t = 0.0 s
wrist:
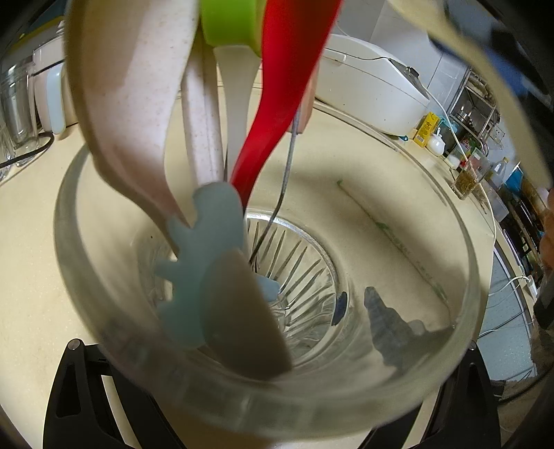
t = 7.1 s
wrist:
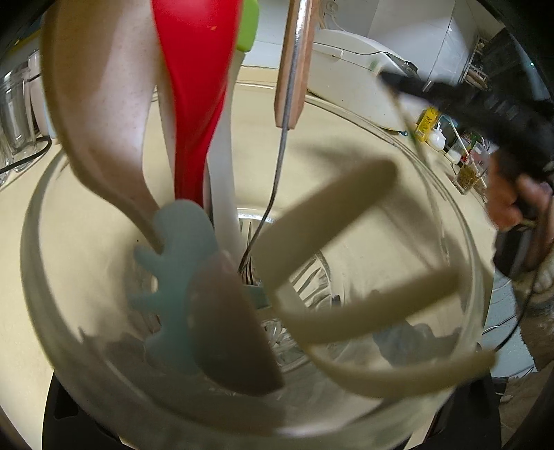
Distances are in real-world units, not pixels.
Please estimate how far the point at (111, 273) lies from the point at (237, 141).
around 199 millimeters

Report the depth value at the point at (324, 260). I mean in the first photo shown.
around 159 millimeters

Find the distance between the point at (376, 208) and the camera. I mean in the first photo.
around 223 millimeters

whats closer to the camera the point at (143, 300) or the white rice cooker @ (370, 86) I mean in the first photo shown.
the point at (143, 300)

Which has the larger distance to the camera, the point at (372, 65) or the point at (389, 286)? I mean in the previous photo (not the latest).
the point at (372, 65)

